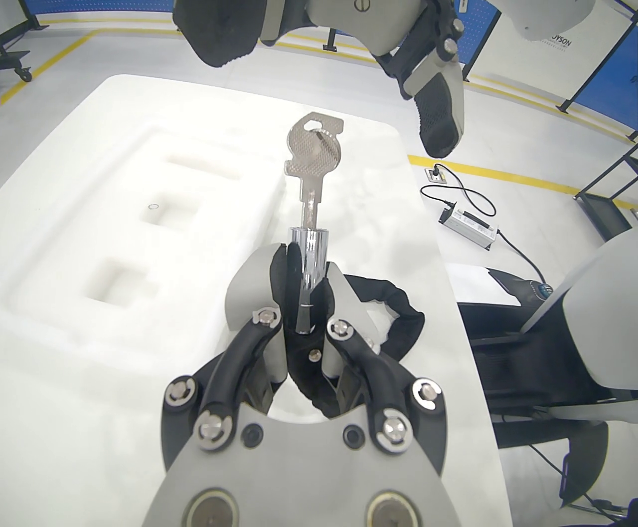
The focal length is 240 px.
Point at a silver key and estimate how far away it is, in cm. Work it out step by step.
Position in the image: (315, 148)
Endpoints: (285, 168), (328, 172)
Size in the image = √((328 - 285)² + (172 - 168)²) = 43 px
Actual size ≈ 2.0 cm
Depth = focal length · actual size / size in the image = 240 · 2.0 / 43 = 11.2 cm
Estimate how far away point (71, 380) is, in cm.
18.8
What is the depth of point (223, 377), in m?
0.07
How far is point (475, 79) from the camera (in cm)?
250.8
